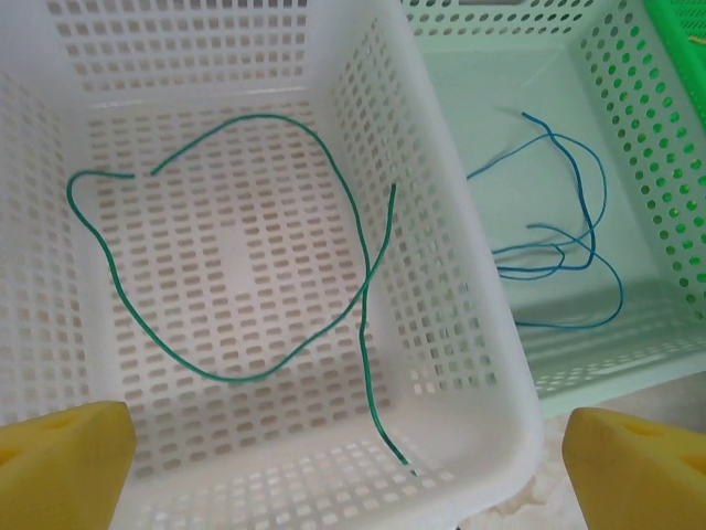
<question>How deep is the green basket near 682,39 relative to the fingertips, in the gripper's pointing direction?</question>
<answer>Approximately 32.2 cm</answer>
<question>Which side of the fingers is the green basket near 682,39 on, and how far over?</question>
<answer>Right 26.5 cm</answer>
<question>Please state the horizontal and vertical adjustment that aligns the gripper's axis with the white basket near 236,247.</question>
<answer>Left 8.1 cm; down 5.3 cm</answer>
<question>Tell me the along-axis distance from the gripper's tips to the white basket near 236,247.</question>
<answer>Approximately 21.9 cm</answer>
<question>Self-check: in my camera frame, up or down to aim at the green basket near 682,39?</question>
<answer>Up</answer>
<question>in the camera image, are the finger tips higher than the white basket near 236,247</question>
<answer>No</answer>
